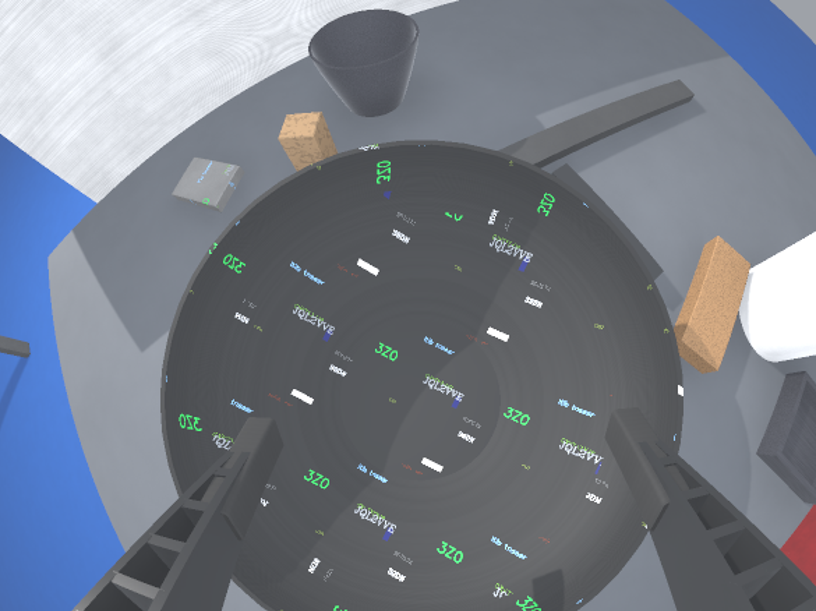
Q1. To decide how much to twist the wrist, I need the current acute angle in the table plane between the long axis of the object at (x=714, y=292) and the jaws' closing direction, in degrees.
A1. 55°

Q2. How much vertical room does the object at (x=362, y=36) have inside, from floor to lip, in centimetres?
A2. 6cm

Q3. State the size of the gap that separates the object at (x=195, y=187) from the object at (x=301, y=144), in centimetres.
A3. 6cm

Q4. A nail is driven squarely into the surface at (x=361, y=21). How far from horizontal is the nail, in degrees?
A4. 9°

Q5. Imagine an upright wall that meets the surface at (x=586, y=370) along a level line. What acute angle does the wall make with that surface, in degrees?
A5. 54°

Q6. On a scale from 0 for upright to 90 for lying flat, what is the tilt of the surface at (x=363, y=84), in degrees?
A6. 12°

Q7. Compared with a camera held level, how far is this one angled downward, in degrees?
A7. 74°

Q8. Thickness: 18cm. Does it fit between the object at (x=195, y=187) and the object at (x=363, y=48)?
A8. no

